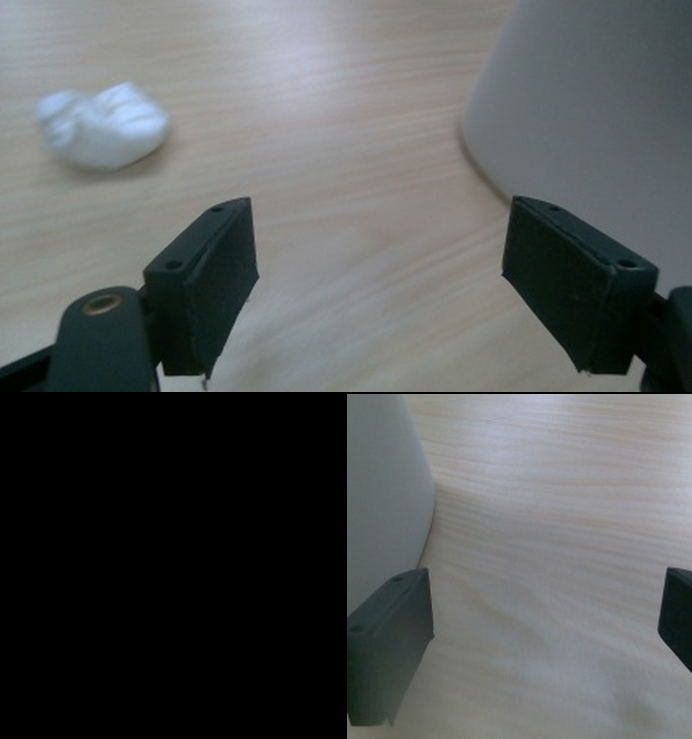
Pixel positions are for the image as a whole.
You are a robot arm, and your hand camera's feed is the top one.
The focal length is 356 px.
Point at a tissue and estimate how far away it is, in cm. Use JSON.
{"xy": [102, 124], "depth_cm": 14.8}
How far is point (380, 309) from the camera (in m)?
0.153
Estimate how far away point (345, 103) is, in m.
0.224
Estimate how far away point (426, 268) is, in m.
0.168
